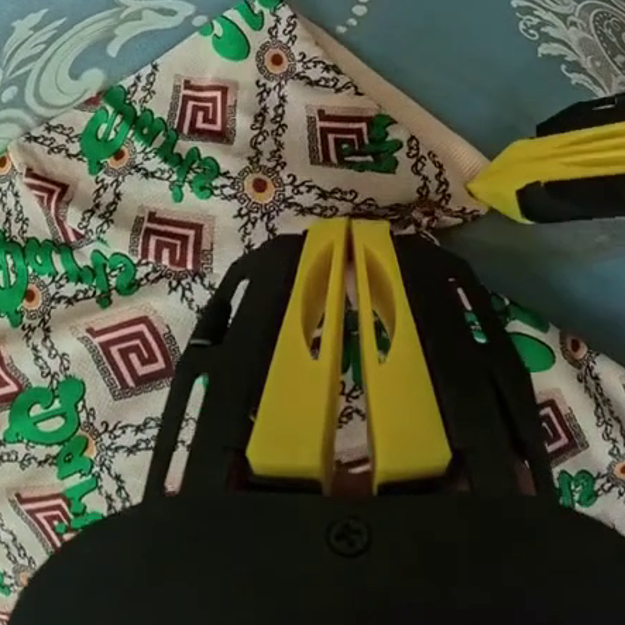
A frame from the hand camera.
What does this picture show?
Two yellow and black grippers are at work around a patterned cream cloth lying on a blue-grey decorated surface.
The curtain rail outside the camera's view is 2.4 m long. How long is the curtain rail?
2.4 m
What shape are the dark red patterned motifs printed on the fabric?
Squares with a spiral-like key design
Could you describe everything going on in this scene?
A black gripper with yellow fingers is held over a cream fabric printed with dark red motifs, black scrollwork and green lettering. Another yellow and black gripper tip reaches in from the right and touches the edge of the fabric. Underneath is a blue-grey surface with pale swirling decoration.
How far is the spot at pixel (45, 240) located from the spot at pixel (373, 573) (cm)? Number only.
21.4
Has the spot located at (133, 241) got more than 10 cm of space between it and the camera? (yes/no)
Yes
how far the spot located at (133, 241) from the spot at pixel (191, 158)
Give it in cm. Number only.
5.3
